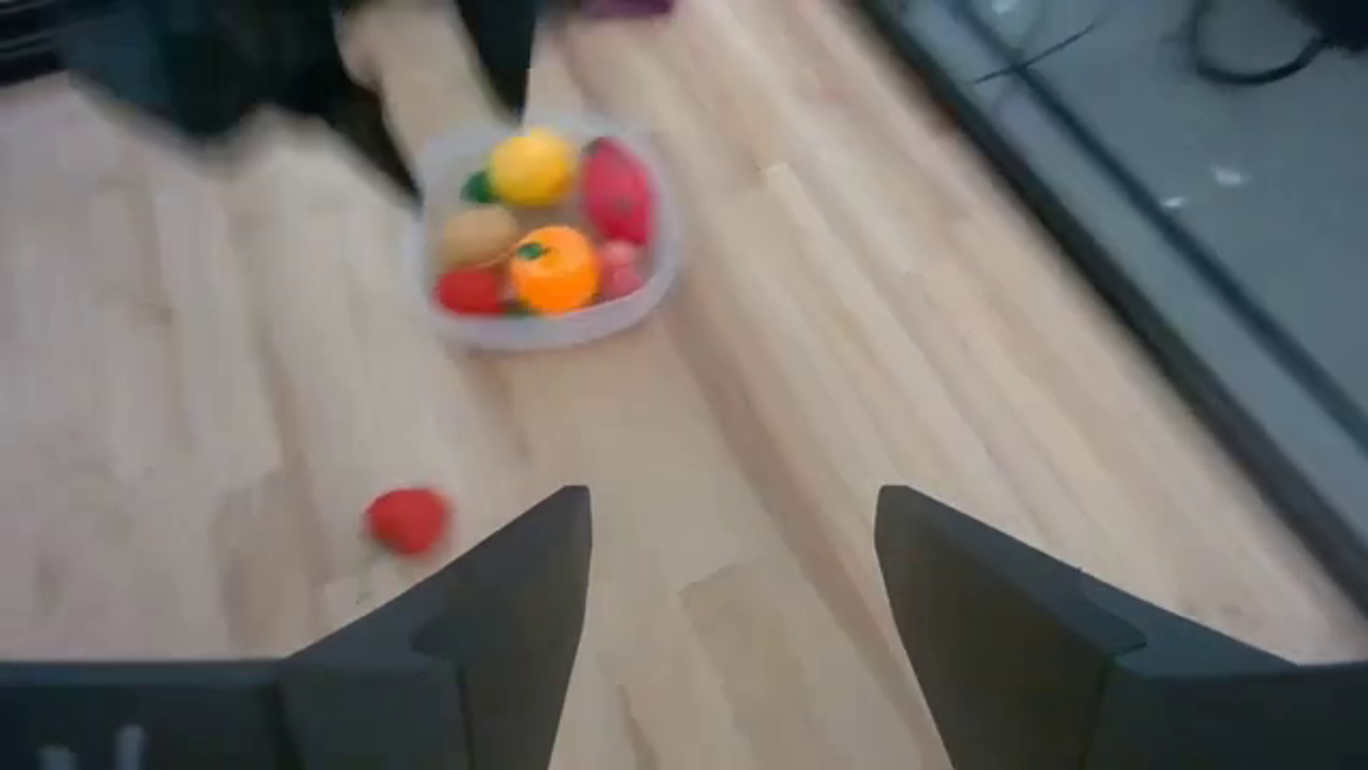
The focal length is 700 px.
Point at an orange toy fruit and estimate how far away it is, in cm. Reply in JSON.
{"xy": [552, 268], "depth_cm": 41.7}
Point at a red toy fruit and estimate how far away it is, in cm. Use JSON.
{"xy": [614, 189], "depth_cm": 44.6}
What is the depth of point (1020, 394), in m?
0.446
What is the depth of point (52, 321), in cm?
45.8
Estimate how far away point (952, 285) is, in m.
0.479
